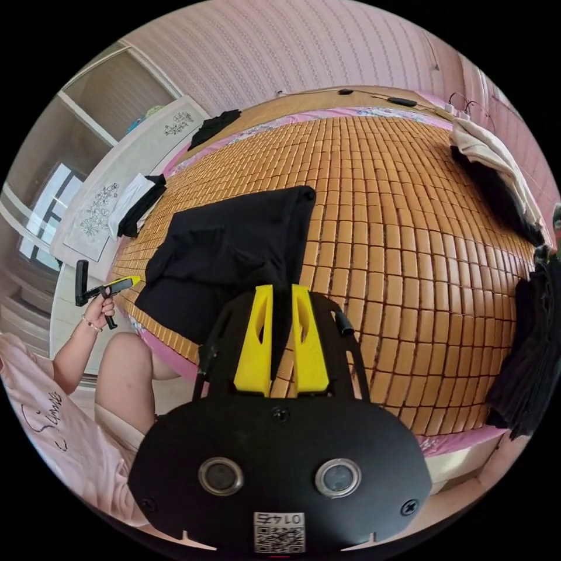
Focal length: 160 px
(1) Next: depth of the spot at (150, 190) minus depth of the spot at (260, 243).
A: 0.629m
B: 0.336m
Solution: B: 0.336m
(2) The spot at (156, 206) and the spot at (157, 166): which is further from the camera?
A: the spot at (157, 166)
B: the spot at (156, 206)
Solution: A: the spot at (157, 166)
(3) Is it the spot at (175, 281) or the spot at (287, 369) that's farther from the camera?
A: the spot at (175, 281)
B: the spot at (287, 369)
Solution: A: the spot at (175, 281)
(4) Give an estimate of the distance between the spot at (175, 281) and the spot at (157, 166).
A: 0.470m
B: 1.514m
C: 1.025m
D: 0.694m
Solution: B: 1.514m
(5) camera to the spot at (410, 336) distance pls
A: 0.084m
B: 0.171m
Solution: B: 0.171m
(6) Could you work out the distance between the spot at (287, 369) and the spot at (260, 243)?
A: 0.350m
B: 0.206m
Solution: B: 0.206m
